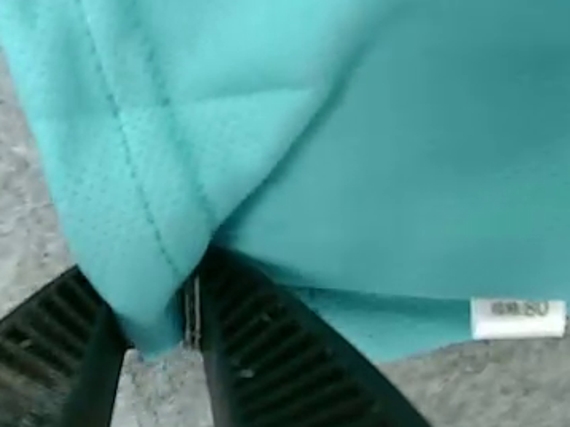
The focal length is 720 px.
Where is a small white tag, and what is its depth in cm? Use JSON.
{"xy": [515, 316], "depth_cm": 11.4}
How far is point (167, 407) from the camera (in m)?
0.131
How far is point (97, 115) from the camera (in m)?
0.102
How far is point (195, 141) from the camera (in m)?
0.105
